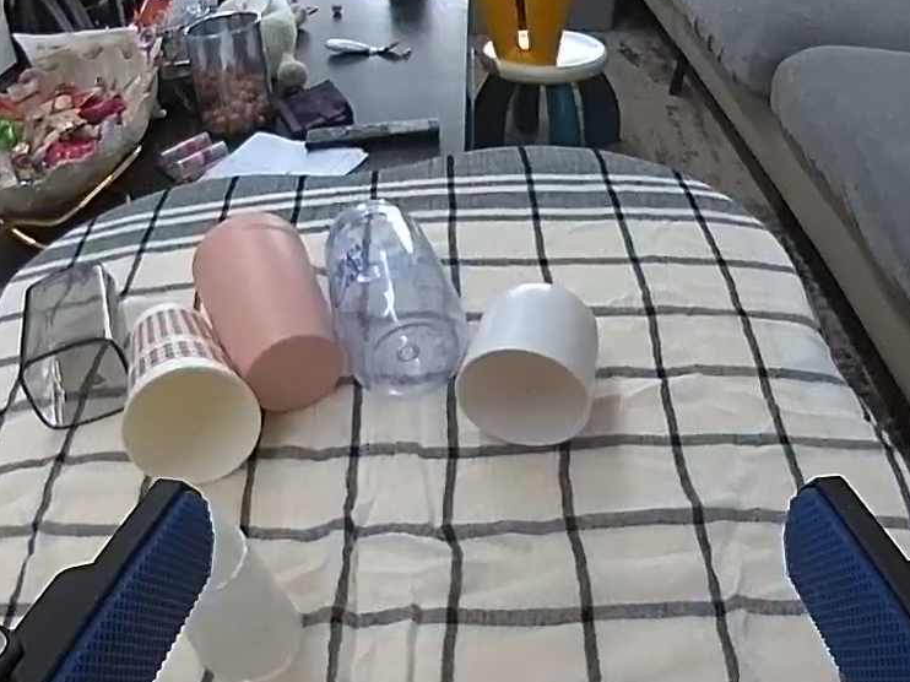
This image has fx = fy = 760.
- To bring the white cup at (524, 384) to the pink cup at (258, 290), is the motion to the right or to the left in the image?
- left
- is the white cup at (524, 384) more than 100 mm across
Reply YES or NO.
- NO
